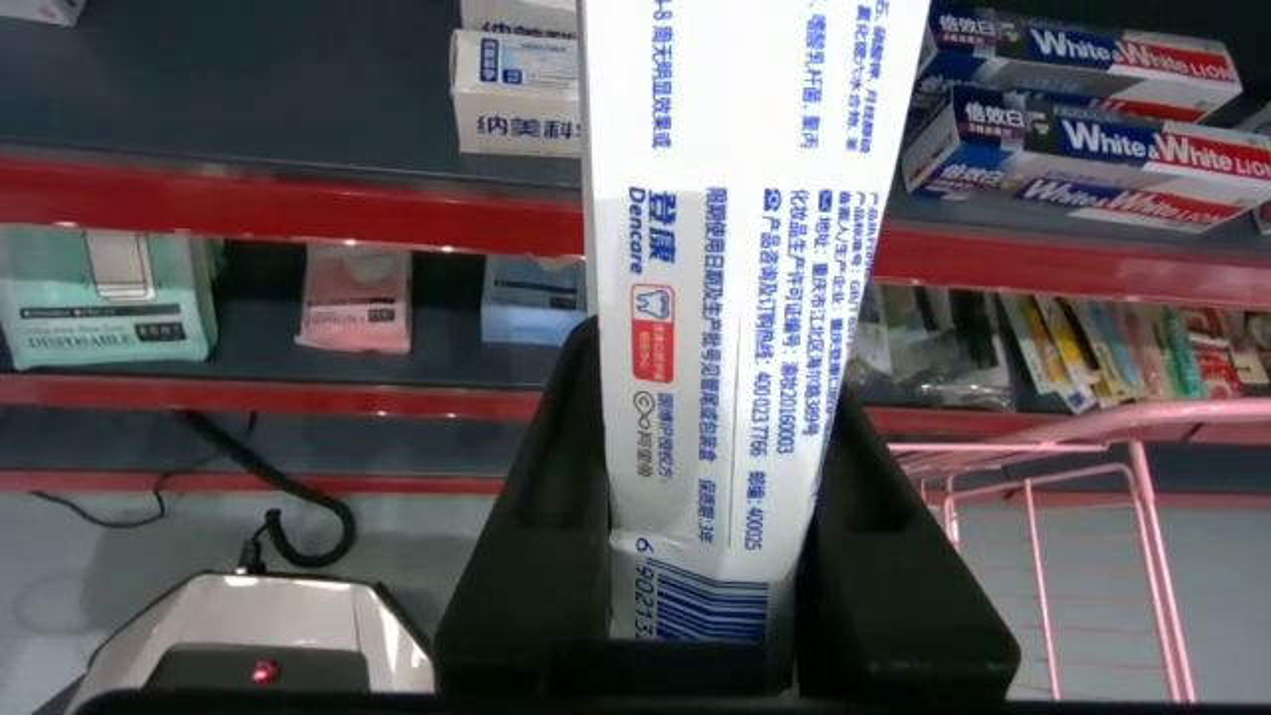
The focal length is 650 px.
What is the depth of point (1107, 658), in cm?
127.4
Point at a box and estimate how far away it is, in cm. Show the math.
Location: (1101, 165)
Edges: (1080, 217), (1095, 111)
Apparent size = √((1095 - 1080)² + (217 - 111)²) = 107 px
Real size ≈ 6.2 cm
Depth = focal length · real size / apparent size = 650 · 6.2 / 107 = 37.7 cm
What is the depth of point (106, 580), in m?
1.053
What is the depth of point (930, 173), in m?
0.367
